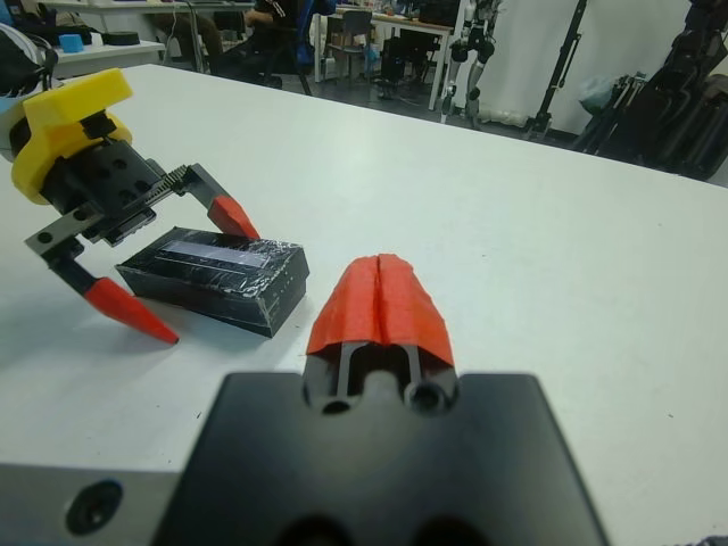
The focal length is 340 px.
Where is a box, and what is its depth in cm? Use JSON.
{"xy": [241, 281], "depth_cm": 20.4}
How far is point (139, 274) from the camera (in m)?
0.220
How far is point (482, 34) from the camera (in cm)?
241.2
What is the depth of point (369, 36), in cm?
315.5
